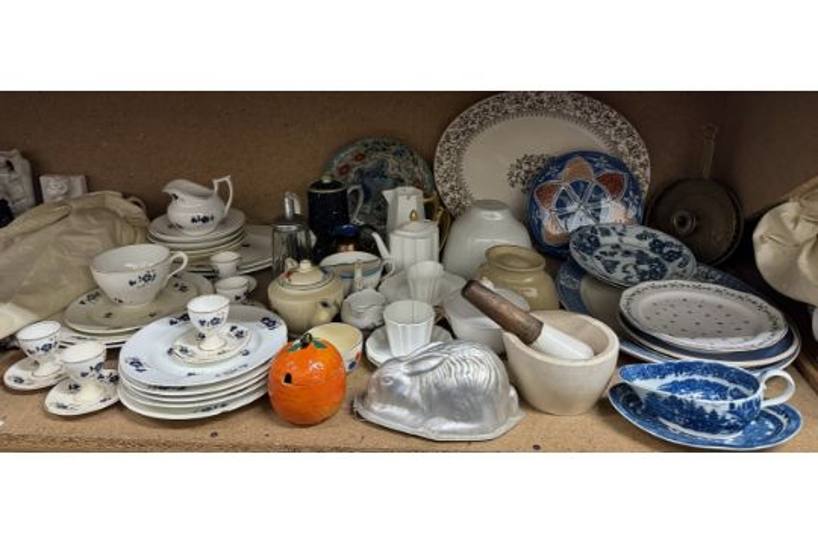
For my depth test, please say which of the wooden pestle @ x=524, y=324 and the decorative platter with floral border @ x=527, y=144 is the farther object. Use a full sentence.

Between the decorative platter with floral border @ x=527, y=144 and the wooden pestle @ x=524, y=324, the one that lies farther from the camera is the decorative platter with floral border.

